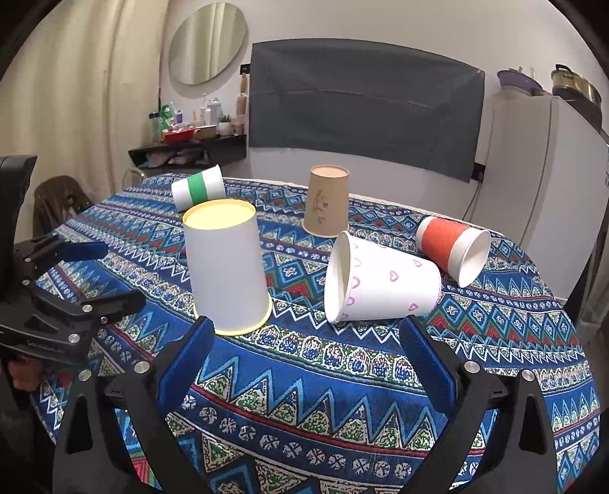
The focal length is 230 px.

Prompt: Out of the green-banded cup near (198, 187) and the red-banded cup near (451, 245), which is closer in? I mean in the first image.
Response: the red-banded cup

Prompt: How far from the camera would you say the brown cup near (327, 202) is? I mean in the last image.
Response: 11.7 in

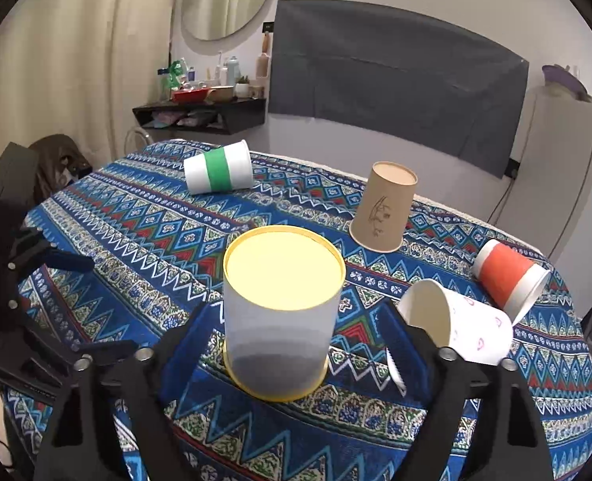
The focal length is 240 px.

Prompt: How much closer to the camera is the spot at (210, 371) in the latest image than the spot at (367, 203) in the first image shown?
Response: 12.5 in

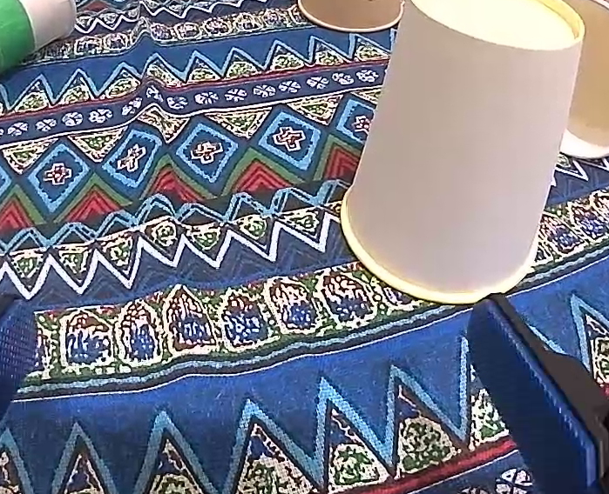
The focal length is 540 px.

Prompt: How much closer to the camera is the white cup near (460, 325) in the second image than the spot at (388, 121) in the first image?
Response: 30.9 in

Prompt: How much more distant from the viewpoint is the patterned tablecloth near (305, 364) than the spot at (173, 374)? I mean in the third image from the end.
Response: 3.7 in

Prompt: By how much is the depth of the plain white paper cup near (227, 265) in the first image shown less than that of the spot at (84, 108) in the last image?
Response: 3.8 in

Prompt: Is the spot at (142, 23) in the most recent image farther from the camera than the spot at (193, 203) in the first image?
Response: no

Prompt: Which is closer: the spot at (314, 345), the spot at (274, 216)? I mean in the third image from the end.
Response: the spot at (314, 345)

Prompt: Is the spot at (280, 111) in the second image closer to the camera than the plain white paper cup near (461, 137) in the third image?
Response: no

